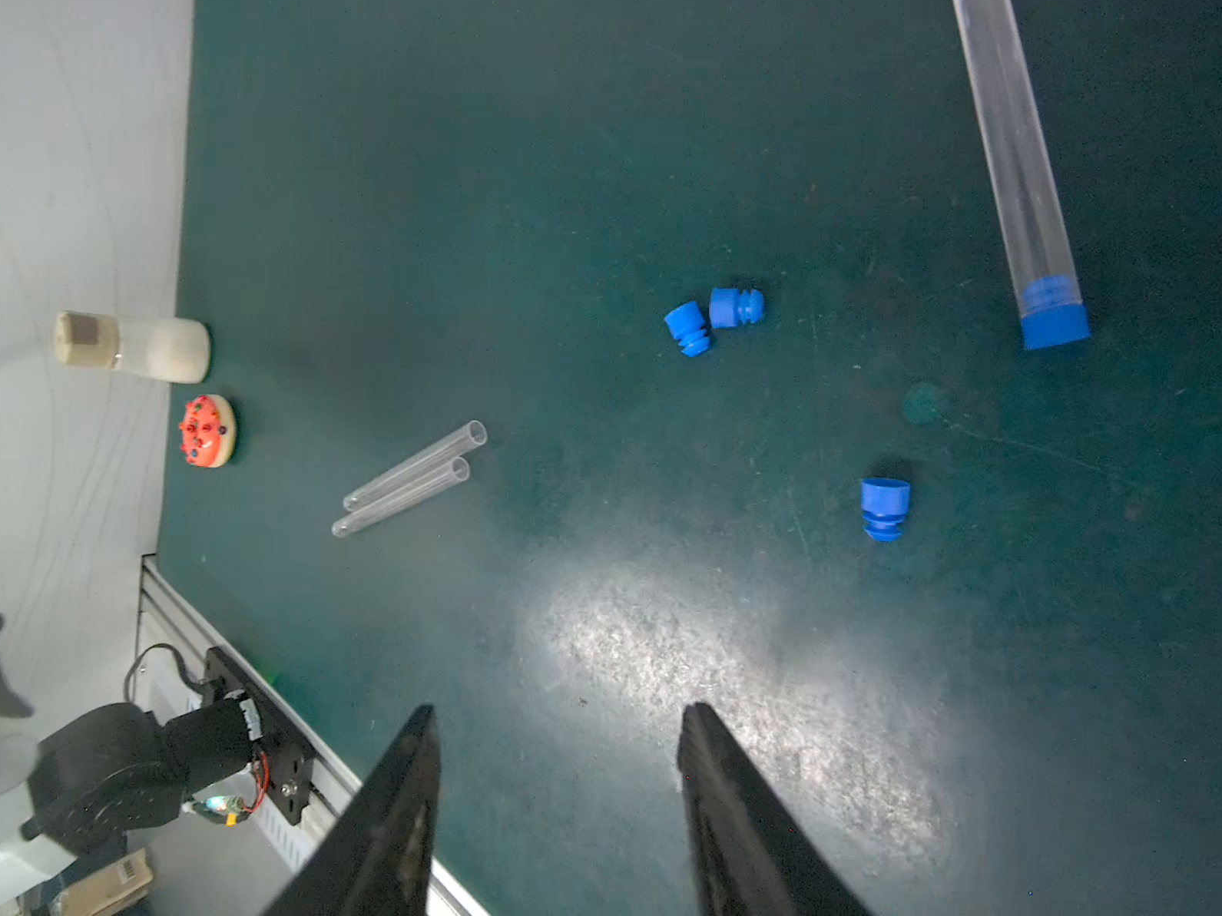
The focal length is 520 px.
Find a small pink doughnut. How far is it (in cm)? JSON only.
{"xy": [207, 431], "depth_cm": 51.5}
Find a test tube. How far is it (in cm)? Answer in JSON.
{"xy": [1015, 153], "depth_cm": 18.2}
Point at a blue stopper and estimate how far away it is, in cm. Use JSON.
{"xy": [1054, 322], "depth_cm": 17.5}
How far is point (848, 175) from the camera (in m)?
0.213
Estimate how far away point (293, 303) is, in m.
0.472
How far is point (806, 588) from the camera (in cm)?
22.1
